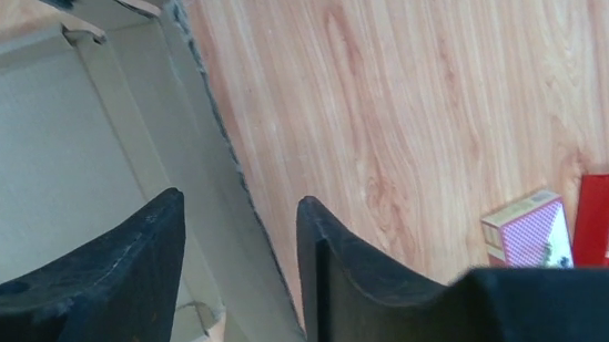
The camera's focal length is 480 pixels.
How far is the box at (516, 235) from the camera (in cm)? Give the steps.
Real size ≈ 6.9 cm
Edges: (486, 240), (565, 227)
Size in pixels = √((565 − 486)² + (240 − 227)²) = 80 px
Depth = focal length × real size ÷ size in pixels = 480 × 6.9 ÷ 80 = 41.4 cm
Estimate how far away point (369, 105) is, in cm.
34.7
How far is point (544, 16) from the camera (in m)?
0.376
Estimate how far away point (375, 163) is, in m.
0.356
